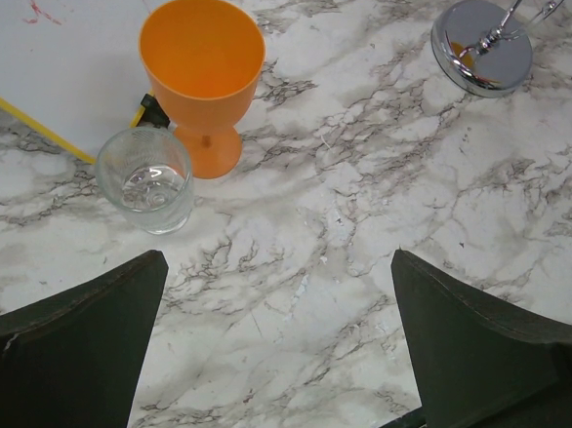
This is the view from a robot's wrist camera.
Viewing this photo on a small screen that starts at the top and scrolls down, which of the orange cup or the marble comes into view last?
The marble.

If depth keying removed only the more distant of the orange cup and the marble, would the marble stay in the picture?
No.

Suppose the picture is mirrored top-to-bottom. Is the marble then to the left or right of the orange cup?
Right.

Going to the marble after the orange cup, would the gripper head left or right?
Right.

In a top-to-bottom list of what's in the photo, would the marble be placed after the orange cup?
Yes.

